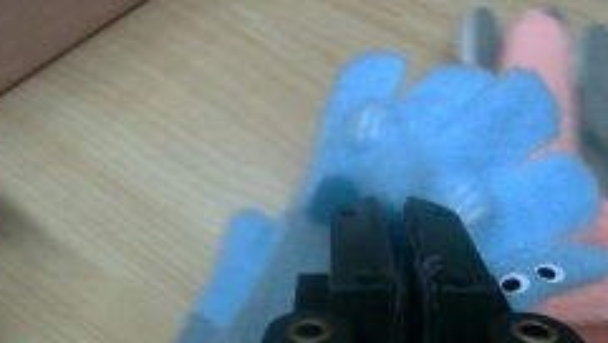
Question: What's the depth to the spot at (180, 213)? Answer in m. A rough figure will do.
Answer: 0.27

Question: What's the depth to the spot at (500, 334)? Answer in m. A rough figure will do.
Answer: 0.07

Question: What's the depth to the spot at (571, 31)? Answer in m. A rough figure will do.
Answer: 0.35

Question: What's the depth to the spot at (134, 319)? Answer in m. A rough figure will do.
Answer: 0.24

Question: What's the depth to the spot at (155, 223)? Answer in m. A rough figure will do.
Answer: 0.27

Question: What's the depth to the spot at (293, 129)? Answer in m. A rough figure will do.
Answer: 0.30

